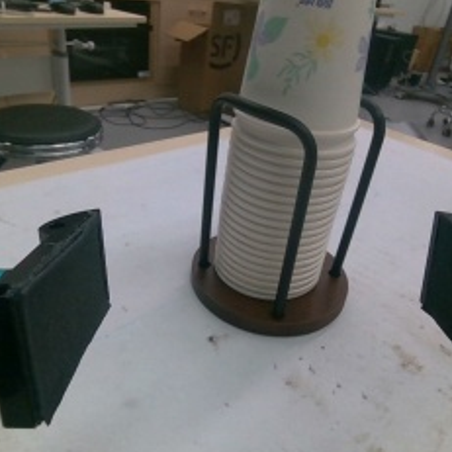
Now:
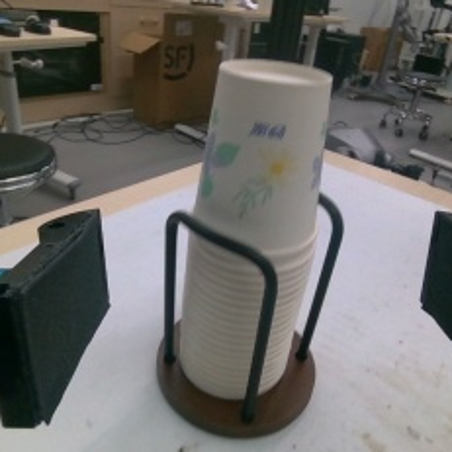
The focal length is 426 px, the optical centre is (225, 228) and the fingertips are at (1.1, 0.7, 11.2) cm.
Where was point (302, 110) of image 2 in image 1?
out of view
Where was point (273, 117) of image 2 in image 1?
out of view
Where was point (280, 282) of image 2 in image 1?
[319, 169]
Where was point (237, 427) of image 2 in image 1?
[267, 321]
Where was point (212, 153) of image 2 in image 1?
[259, 33]
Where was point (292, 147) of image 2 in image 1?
[339, 19]
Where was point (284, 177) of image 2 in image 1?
[330, 50]
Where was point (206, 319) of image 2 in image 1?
[244, 211]
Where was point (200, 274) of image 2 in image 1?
[241, 162]
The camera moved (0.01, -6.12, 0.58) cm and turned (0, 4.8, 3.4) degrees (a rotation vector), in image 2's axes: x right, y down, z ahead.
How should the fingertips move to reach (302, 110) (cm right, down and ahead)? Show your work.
Same point in image 1: out of view, so can't triangulate
Estimated depth ~ 18.3 cm
Right of the camera = (x - centre x) * depth / focal length = (302 - 225) * 18.3 / 426 = 3.3 cm
Down from the camera = (y - centre y) * depth / focal length = (110 - 228) * 18.3 / 426 = -5.1 cm
From the fingertips = (right, down, depth) - fingertips = (3.3, -5.1, 18.3) - (1.1, 0.7, 11.2) = (2.2, -5.8, 7.1) cm
Between the fingers? no
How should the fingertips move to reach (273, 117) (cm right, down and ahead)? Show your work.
Same point in image 1: out of view, so can't triangulate
Estimated depth ~ 18.2 cm
Right of the camera = (x - centre x) * depth / focal length = (273 - 225) * 18.2 / 426 = 2.1 cm
Down from the camera = (y - centre y) * depth / focal length = (117 - 228) * 18.2 / 426 = -4.7 cm
From the fingertips = (right, down, depth) - fingertips = (2.1, -4.7, 18.2) - (1.1, 0.7, 11.2) = (1.0, -5.4, 7.0) cm
Between the fingers? no
